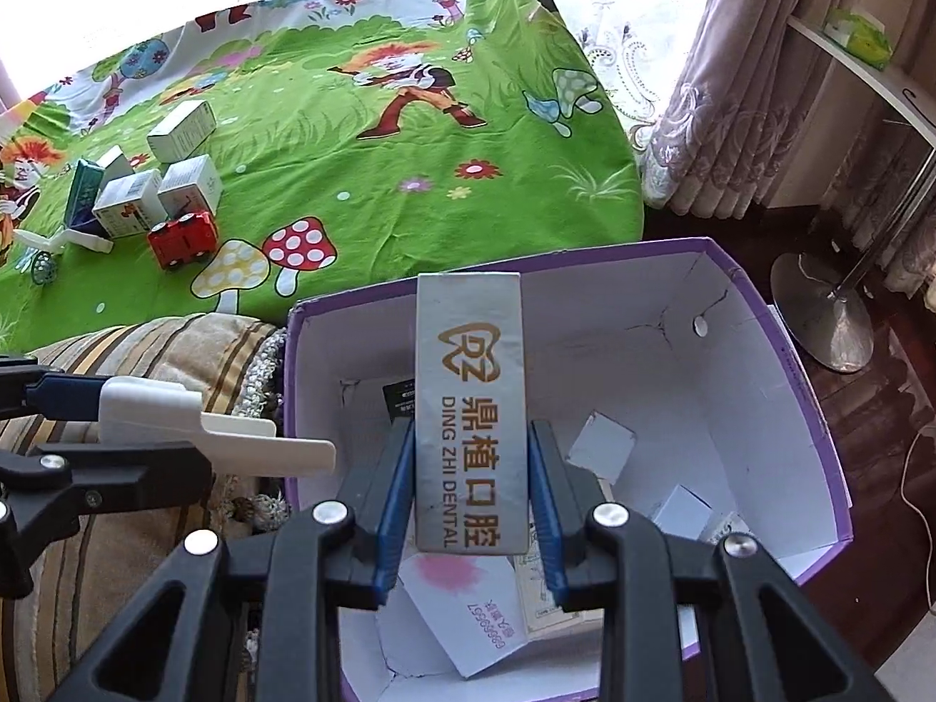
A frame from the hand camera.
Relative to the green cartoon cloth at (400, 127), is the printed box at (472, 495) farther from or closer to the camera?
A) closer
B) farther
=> A) closer
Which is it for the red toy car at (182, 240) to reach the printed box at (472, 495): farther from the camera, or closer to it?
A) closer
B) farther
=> A) closer
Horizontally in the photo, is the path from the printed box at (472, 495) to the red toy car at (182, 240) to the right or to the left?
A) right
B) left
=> B) left
